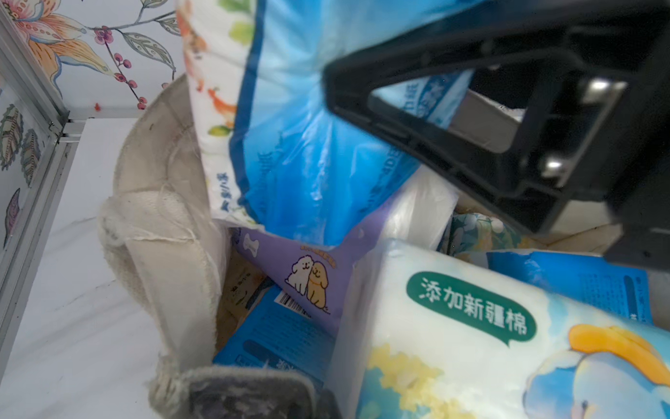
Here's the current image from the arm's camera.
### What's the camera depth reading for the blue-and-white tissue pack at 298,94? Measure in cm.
10.4 cm.

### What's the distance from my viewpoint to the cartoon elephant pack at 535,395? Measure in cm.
10.3 cm.

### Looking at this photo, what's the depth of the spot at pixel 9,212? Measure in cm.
42.9 cm.

